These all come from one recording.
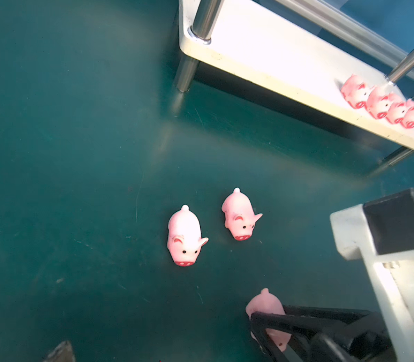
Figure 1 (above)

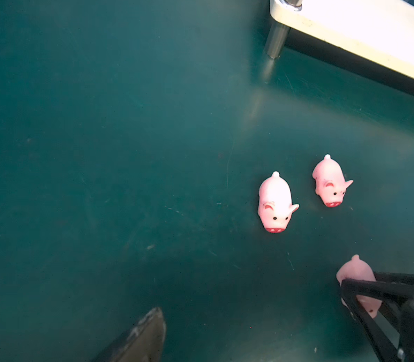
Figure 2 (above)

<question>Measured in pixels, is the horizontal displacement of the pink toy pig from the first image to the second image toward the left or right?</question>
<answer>right</answer>
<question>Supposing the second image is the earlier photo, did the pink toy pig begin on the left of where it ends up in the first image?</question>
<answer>no</answer>
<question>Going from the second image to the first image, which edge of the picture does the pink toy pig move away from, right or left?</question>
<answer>right</answer>
